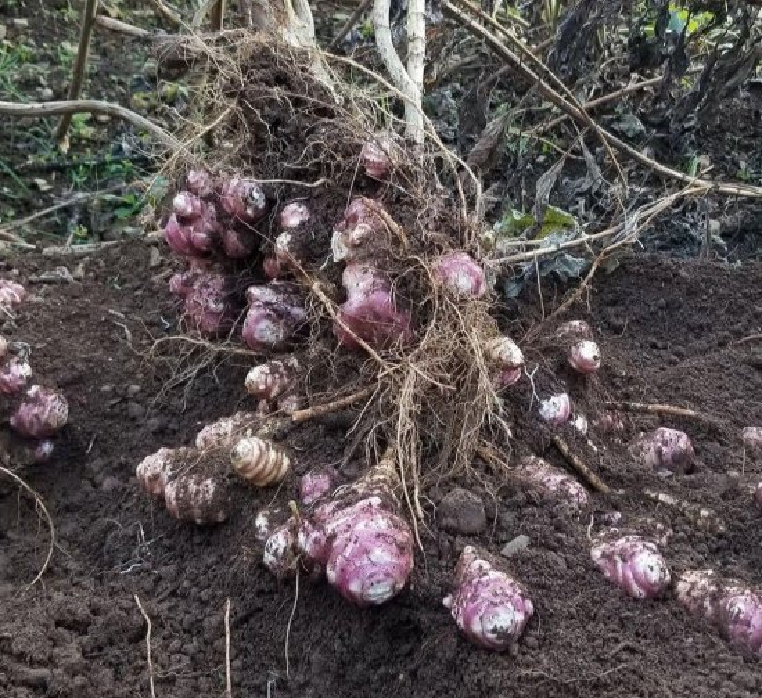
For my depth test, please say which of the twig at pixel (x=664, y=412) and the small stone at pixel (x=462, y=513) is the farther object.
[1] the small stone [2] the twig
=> [2]
